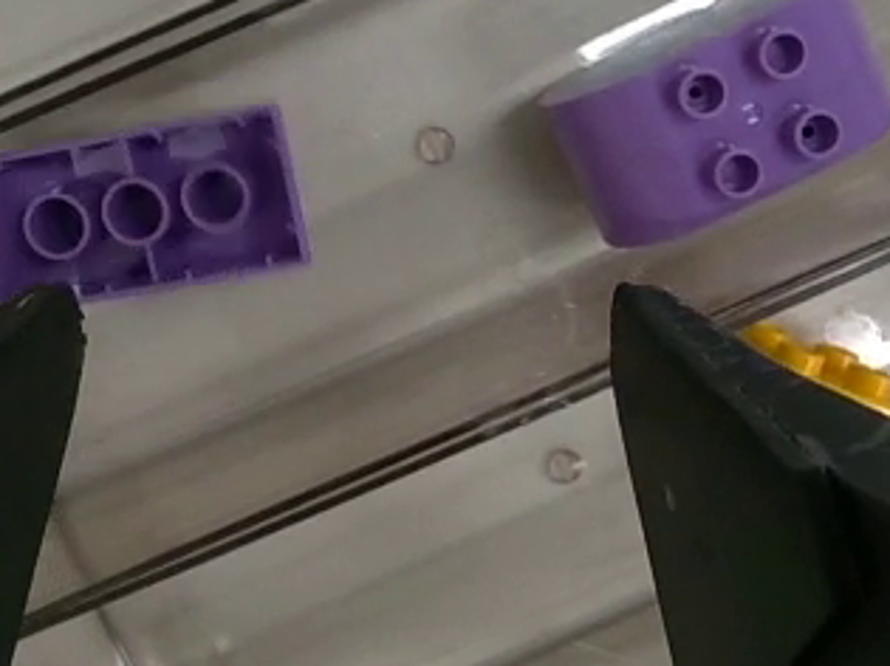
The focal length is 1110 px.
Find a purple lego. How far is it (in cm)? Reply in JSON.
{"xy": [156, 207], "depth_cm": 21.5}
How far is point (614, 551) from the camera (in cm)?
25.4
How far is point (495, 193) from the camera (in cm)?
24.1
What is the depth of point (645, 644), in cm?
25.7
